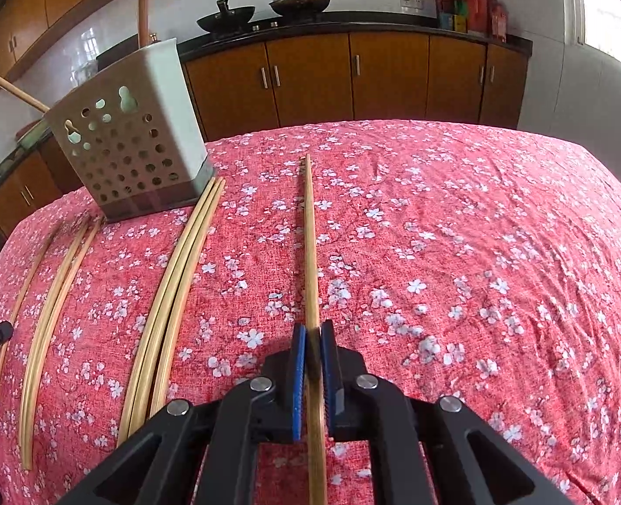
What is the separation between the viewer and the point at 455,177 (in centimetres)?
20.6

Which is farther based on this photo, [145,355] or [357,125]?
[357,125]

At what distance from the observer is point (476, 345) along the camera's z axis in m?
0.109

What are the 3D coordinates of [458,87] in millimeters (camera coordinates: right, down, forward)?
(779, -888, 1083)

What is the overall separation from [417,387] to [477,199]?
6.17 inches

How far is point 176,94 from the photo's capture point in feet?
0.527

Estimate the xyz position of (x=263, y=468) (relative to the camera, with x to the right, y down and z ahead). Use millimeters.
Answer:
(-20, 89, 84)

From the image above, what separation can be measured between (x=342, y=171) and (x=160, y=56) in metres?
0.175

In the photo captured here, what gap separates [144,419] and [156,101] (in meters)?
0.196

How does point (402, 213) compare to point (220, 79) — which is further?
point (220, 79)

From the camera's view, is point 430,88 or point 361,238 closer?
point 361,238

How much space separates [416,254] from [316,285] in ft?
0.208

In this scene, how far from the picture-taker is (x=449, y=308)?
12.5cm

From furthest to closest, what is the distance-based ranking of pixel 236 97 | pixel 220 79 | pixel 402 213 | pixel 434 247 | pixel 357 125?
pixel 236 97 > pixel 220 79 > pixel 357 125 > pixel 402 213 > pixel 434 247

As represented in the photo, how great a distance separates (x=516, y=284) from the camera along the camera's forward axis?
128 millimetres

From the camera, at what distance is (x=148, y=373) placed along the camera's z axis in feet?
0.372

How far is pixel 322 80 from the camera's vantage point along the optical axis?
1064 millimetres

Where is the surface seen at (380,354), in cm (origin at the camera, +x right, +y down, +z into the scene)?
(3.2, 4.7, 11.5)

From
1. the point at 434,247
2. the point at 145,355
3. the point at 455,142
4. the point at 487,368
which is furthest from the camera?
the point at 455,142

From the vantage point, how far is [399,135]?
26.7 centimetres

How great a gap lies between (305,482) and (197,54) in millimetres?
1349

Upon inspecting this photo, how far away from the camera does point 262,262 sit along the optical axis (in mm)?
161

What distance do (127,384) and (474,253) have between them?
22.1 centimetres
